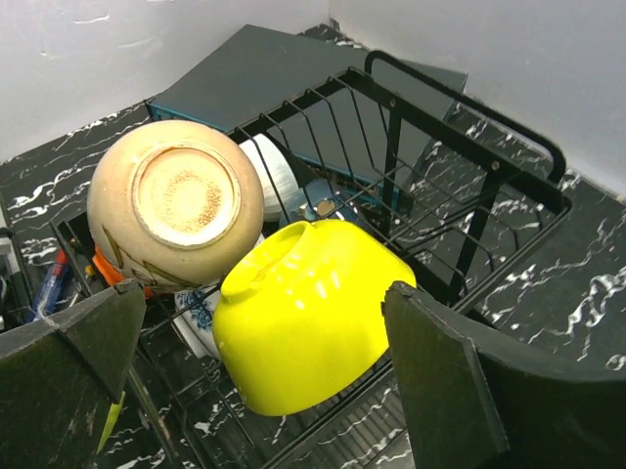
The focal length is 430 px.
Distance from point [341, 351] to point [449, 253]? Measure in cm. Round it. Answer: Around 40 centimeters
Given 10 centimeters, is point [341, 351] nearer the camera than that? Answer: No
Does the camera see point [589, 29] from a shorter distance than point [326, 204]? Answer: No
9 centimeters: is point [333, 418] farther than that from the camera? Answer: Yes
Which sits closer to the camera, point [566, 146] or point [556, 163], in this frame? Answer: Point [556, 163]
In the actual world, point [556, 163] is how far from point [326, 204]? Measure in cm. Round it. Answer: Around 22 centimeters
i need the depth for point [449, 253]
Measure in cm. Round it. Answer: Around 54 centimeters
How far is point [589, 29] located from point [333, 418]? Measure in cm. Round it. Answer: Around 59 centimeters
